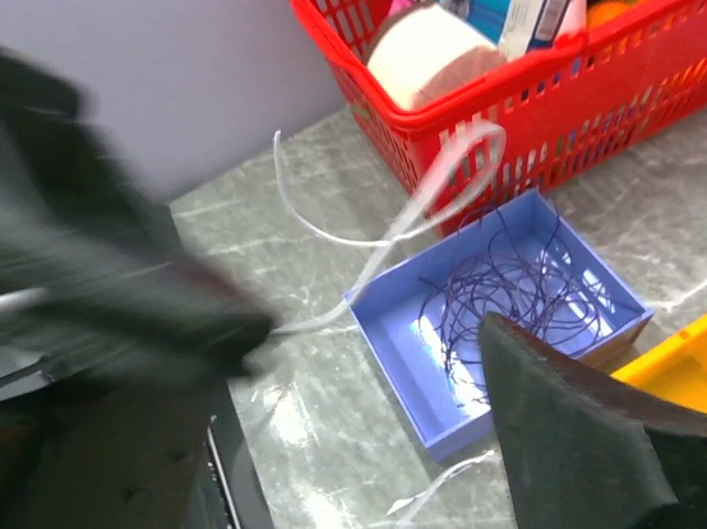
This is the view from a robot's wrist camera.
- range to point (342, 310): 57.3 cm
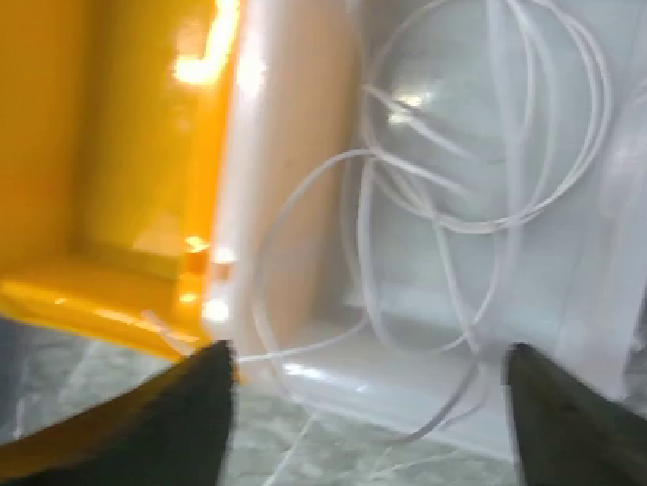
- range to point (473, 165): 23.3 cm
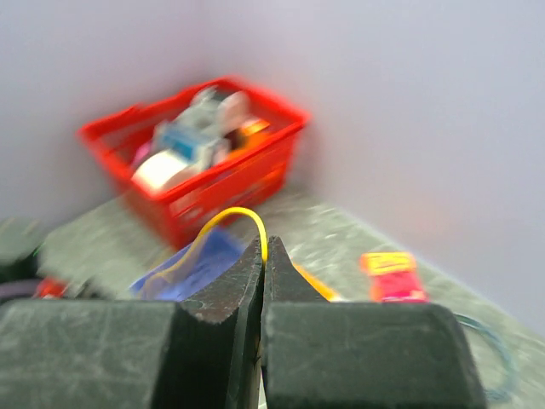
- range to point (175, 31): 85.4 cm
